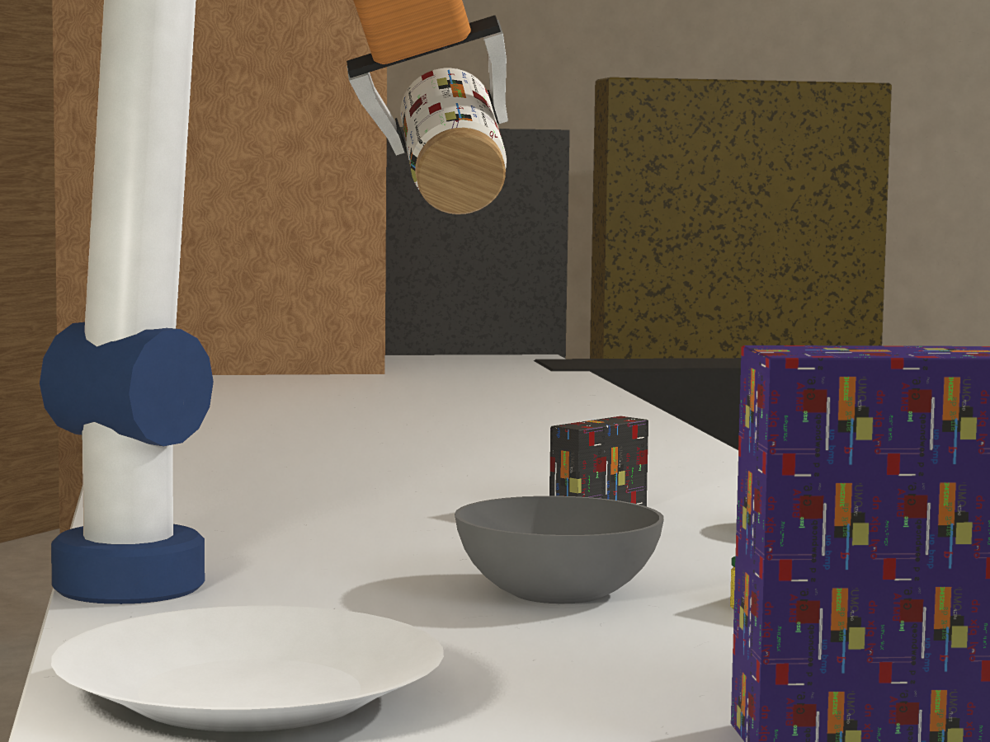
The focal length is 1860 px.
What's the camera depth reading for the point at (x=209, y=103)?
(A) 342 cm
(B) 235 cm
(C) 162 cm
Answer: B
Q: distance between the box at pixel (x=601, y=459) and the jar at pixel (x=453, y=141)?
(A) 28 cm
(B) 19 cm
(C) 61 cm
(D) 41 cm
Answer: A
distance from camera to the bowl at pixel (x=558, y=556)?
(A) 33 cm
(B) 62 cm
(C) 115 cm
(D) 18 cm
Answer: C
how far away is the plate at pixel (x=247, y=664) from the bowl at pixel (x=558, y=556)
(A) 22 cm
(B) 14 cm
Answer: A
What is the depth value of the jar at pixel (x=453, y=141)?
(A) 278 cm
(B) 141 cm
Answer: B
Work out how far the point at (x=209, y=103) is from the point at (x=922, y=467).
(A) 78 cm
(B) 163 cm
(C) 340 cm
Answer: B
